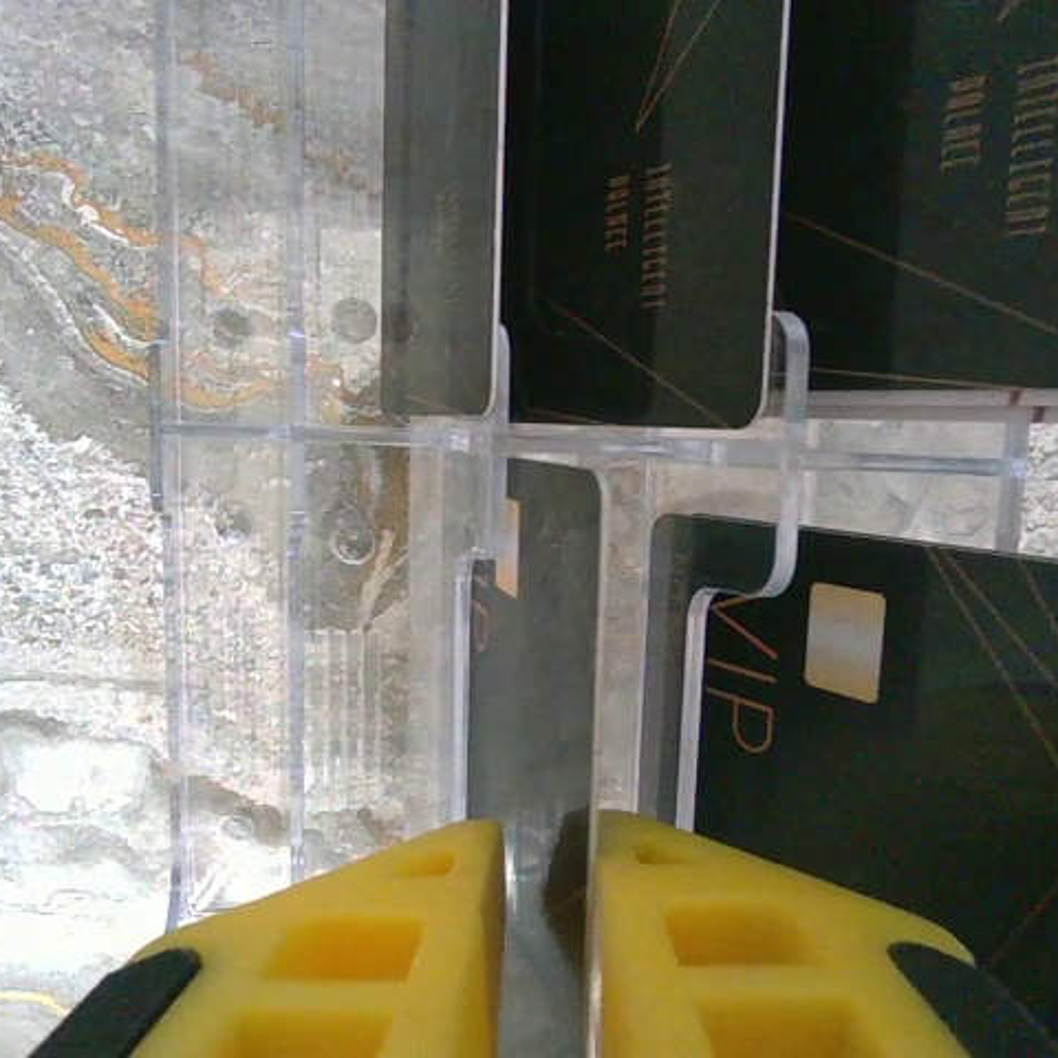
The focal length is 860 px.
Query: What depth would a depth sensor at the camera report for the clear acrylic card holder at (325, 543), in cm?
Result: About 16.8 cm
